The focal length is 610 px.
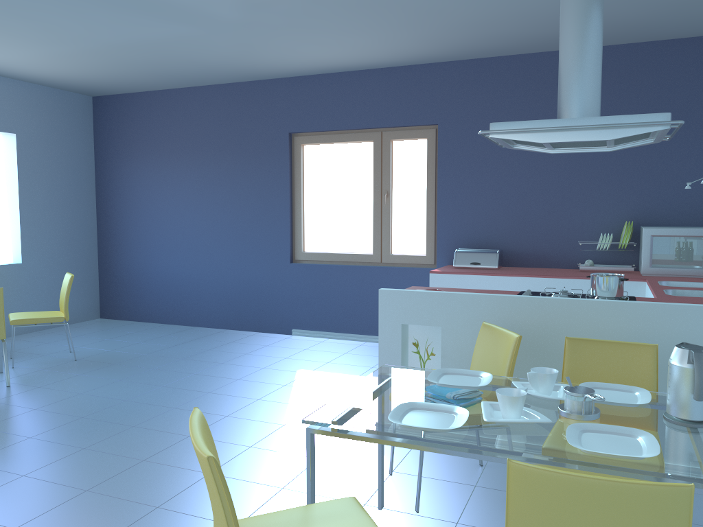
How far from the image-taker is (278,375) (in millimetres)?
4529

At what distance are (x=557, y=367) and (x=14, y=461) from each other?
8.78ft

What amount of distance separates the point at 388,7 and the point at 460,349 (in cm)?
221

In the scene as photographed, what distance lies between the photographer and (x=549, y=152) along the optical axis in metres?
3.42

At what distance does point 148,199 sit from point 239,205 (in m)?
1.16

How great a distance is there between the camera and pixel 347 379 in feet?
14.6

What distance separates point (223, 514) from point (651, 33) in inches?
179

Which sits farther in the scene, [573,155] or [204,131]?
[204,131]

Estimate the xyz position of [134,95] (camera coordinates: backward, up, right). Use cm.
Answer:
(-655, 181, -233)

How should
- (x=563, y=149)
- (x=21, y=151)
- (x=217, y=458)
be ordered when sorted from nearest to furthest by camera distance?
(x=217, y=458)
(x=563, y=149)
(x=21, y=151)

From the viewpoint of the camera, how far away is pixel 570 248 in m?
4.94

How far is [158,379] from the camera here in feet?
14.6

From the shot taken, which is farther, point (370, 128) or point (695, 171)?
point (370, 128)

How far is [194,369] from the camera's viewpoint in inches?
185

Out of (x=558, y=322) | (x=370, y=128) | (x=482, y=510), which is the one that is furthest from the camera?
(x=370, y=128)

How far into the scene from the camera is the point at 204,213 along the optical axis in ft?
20.7

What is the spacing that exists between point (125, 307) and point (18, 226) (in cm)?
140

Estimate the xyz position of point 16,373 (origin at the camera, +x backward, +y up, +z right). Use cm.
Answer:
(-459, -83, -253)

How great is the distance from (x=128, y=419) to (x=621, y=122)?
121 inches

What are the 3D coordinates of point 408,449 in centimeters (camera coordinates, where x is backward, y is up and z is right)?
(-311, -95, 29)

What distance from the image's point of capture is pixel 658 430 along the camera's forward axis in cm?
173

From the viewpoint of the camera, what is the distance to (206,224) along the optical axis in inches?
249

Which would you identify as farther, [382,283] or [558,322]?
[382,283]
